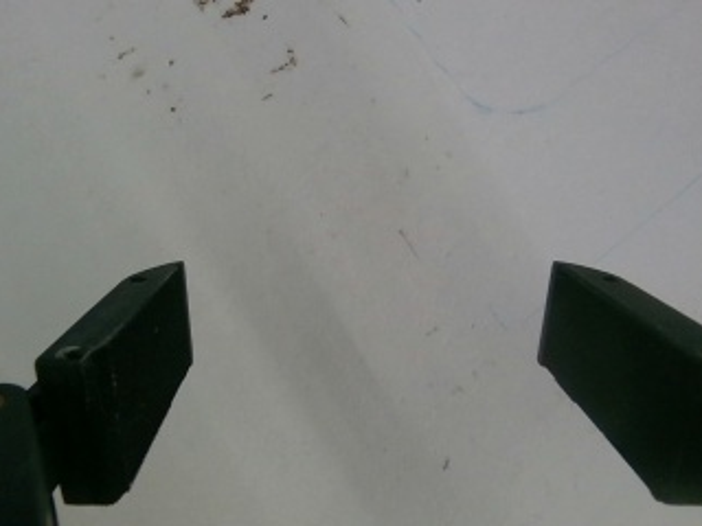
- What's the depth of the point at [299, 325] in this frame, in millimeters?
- 201 millimeters.
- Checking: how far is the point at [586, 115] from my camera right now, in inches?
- 9.1 inches.
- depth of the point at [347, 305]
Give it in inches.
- 8.1 inches.
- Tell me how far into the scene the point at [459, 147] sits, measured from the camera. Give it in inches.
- 8.7 inches.
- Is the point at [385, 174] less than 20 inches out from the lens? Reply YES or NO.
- YES.
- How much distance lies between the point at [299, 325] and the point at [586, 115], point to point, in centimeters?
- 16.8 centimeters.
